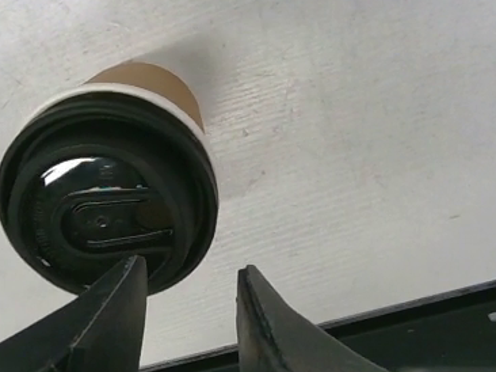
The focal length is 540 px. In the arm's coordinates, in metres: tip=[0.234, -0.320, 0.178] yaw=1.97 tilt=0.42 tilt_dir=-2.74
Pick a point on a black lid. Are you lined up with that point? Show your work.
Black lid: pixel (106, 181)
Where the gripper would land: (197, 183)
Offset right in the picture ≈ -0.033 m
Offset up in the picture ≈ 0.004 m
Picture right, in the arm's axes = (cos(yaw), sin(yaw)) = (cos(1.97), sin(1.97)) = (-0.389, 0.921)
Picture up, in the arm's axes = (-sin(yaw), cos(yaw)) = (-0.921, -0.389)
Move = offset right × picture right + offset up × picture up = -0.033 × (-0.389, 0.921) + 0.004 × (-0.921, -0.389) = (0.009, -0.032) m
New position = tip + move = (0.234, -0.320) + (0.009, -0.032) = (0.243, -0.352) m
Distance to move = √(0.009² + (-0.032)²) = 0.033 m
Lined up (within 0.02 m)? 0.033 ≥ 0.02, so no
